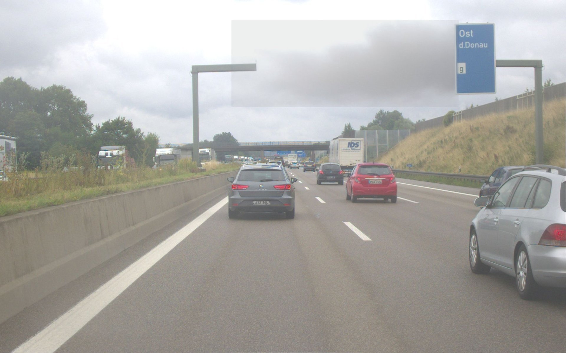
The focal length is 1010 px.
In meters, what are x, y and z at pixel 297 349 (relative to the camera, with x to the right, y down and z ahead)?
(0.13, 1.43, 8.21)

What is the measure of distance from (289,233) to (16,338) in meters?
12.8

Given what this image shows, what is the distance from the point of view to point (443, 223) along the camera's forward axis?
989 inches

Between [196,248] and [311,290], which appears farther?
[196,248]

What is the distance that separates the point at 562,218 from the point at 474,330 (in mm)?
1560

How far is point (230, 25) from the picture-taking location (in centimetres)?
6018

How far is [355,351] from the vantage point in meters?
8.27

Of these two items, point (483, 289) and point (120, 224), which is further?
point (120, 224)

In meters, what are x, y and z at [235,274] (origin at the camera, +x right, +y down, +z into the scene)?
(-0.61, 1.35, 13.54)

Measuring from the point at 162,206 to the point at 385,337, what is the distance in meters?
13.5

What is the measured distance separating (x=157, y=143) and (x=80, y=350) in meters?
27.8

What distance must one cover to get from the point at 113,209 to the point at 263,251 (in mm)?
2774

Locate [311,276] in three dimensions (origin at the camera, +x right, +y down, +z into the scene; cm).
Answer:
(40, 137, 1343)

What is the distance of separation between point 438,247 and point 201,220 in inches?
346

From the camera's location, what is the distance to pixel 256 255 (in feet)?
53.7

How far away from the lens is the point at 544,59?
61.0 meters

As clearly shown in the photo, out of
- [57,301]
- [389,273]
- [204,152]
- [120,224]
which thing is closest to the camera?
[57,301]

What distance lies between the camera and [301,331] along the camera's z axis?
9.07 m

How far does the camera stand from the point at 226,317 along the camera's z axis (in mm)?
9878

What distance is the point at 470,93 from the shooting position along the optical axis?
200 ft

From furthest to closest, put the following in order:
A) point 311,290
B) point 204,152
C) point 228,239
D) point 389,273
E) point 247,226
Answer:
point 204,152 > point 247,226 > point 228,239 > point 389,273 > point 311,290

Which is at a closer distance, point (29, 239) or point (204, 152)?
point (29, 239)

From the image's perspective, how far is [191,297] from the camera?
36.9ft
